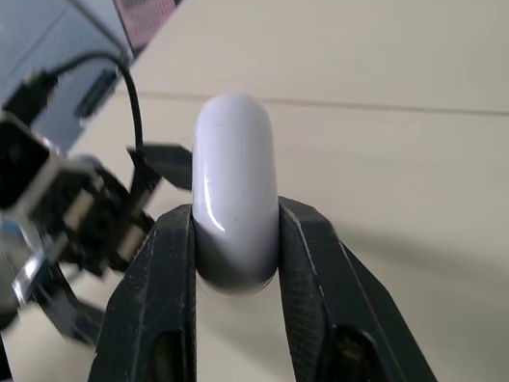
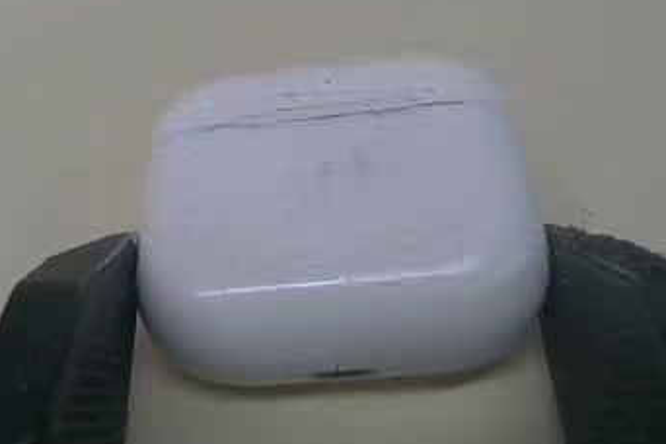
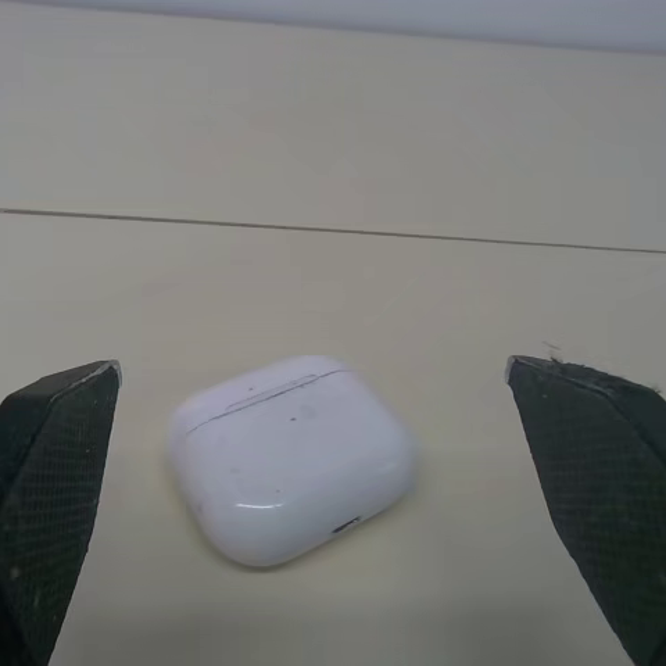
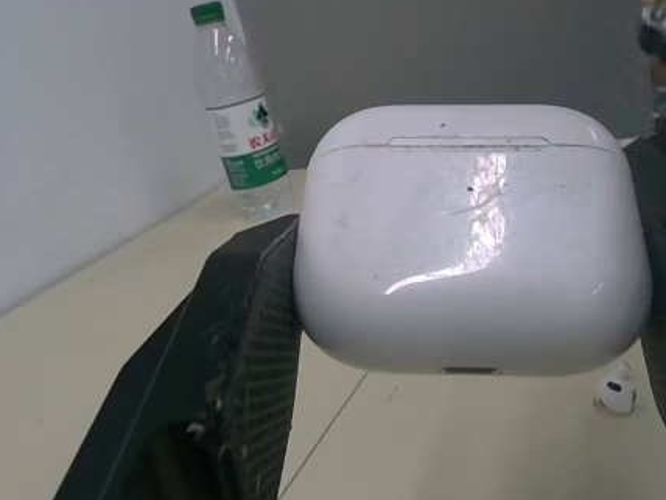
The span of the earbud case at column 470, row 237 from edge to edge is 1.9 inches.
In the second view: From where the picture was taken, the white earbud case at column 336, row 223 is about 3.5 inches away.
